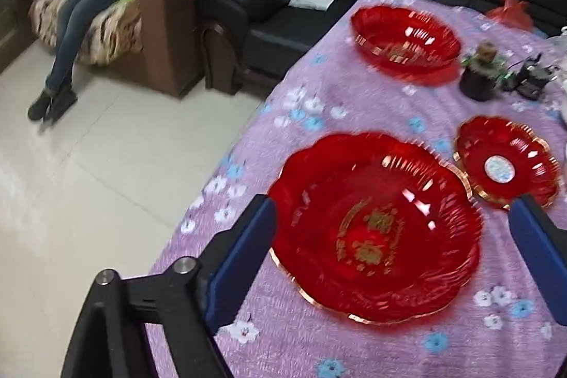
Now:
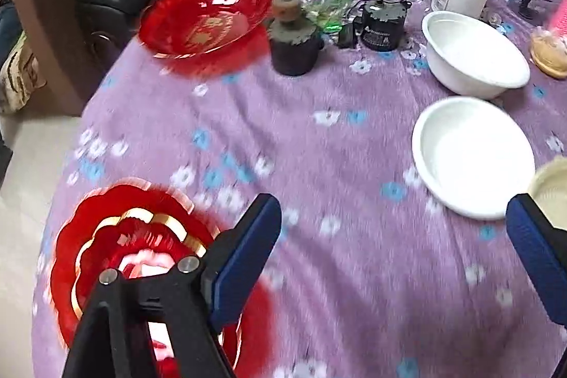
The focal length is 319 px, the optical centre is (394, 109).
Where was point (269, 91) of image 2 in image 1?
[462, 106]
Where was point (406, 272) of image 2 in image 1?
hidden
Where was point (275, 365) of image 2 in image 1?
[477, 290]
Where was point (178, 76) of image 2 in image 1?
[386, 75]
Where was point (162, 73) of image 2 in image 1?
[370, 68]
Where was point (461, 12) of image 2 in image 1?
out of view
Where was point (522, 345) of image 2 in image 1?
out of view
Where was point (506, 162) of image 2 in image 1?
out of view
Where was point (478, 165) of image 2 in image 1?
out of view
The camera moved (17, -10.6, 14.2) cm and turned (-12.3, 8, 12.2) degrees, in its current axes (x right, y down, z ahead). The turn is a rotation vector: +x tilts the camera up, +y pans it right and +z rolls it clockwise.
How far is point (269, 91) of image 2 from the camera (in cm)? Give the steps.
In image 1: (462, 106)
Lens distortion: too large to triangulate
Depth by eye ~ 35.3 cm
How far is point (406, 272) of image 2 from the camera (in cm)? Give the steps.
In image 1: hidden, so can't triangulate
Depth by eye ~ 25.9 cm
